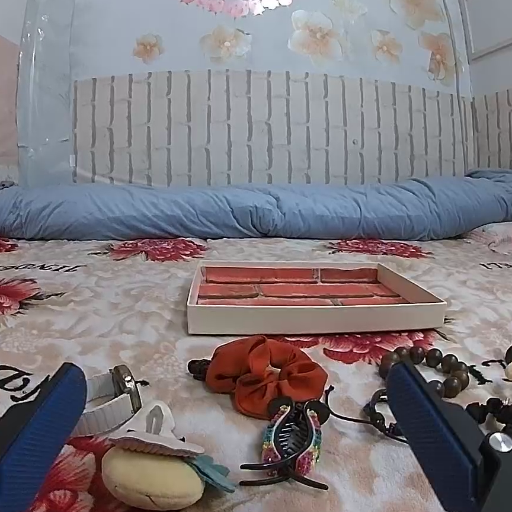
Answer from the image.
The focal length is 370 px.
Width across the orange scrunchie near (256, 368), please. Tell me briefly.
Maybe 9.2 centimetres.

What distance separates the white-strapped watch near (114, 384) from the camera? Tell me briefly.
Estimated at 26.6 centimetres.

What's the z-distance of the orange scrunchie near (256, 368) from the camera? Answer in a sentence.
The orange scrunchie near (256, 368) sits about 27.1 centimetres away.

